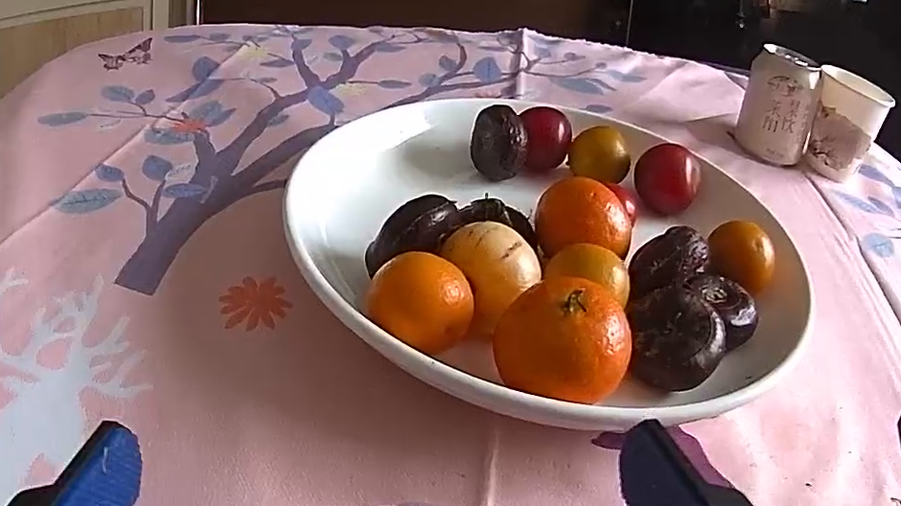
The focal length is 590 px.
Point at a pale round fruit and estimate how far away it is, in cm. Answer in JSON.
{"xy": [495, 259], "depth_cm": 20.6}
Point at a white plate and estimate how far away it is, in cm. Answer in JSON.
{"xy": [383, 159], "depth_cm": 32.1}
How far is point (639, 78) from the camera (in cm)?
51.7
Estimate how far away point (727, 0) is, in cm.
95.0
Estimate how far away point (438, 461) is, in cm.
19.3
